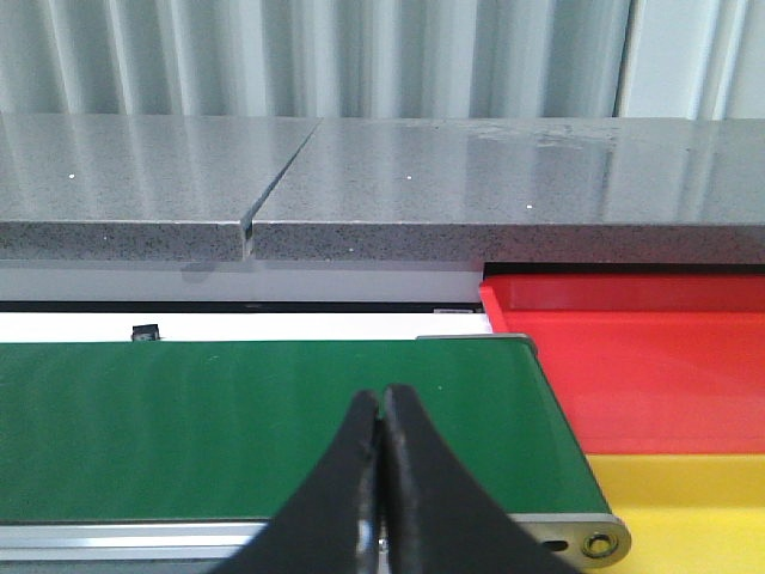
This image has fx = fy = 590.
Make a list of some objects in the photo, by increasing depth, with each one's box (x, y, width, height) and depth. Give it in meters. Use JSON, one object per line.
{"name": "green panel", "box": [0, 338, 608, 185], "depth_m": 0.306}
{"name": "yellow panel", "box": [588, 454, 177, 120], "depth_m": 0.337}
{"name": "red panel", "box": [482, 275, 283, 178], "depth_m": 0.483}
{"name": "small black clip", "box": [131, 324, 29, 17], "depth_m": 0.513}

